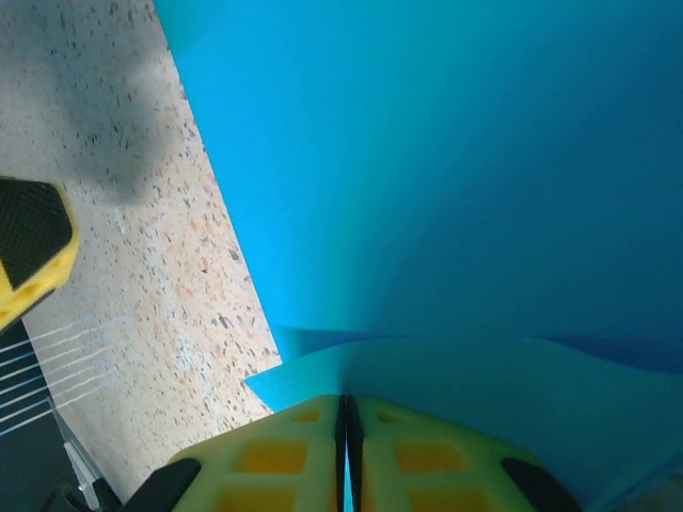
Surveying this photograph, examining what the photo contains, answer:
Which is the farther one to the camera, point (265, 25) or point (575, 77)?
point (265, 25)

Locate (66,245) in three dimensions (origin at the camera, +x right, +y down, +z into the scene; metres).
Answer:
(-0.069, -0.004, 0.103)

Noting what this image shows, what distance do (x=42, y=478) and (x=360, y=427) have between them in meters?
0.722

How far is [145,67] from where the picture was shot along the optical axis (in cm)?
11.2

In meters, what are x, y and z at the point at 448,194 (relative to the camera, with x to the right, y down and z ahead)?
(0.015, -0.010, 0.061)

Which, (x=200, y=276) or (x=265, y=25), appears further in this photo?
(x=200, y=276)

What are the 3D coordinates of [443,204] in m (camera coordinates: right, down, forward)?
(0.015, -0.008, 0.062)

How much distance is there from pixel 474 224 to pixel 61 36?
0.166 meters

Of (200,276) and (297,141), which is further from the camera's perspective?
(200,276)

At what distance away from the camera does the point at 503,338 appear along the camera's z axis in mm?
62

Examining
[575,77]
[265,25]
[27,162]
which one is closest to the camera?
[575,77]

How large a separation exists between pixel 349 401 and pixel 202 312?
0.067 metres

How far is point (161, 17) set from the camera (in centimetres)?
9.8

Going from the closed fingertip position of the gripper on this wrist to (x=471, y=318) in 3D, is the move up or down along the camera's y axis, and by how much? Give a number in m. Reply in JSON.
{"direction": "up", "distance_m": 0.026}

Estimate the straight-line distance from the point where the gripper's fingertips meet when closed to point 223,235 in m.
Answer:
0.056

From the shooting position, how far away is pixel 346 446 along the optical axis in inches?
3.43

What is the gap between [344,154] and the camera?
0.235ft

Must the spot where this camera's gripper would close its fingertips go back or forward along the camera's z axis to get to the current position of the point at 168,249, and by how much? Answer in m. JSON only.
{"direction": "forward", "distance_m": 0.045}

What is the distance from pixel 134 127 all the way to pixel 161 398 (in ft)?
0.425

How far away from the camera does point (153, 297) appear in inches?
6.42

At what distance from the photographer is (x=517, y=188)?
5.4cm

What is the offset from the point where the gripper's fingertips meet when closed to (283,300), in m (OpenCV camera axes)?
(-0.015, -0.025, 0.005)

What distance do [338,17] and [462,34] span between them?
0.021 m

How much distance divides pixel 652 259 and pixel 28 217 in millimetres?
124

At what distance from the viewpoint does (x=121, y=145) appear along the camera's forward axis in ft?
0.458

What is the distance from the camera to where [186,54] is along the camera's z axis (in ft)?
0.311

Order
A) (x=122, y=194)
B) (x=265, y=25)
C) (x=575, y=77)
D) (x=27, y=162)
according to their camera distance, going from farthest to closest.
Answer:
(x=27, y=162), (x=122, y=194), (x=265, y=25), (x=575, y=77)
